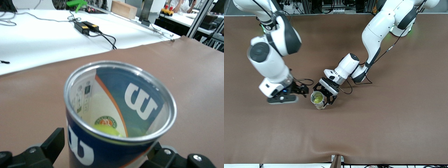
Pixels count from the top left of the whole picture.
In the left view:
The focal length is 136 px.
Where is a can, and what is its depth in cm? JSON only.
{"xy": [118, 115], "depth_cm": 17.0}
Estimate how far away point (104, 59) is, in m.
0.524
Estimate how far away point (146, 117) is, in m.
0.145
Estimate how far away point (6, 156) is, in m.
0.093
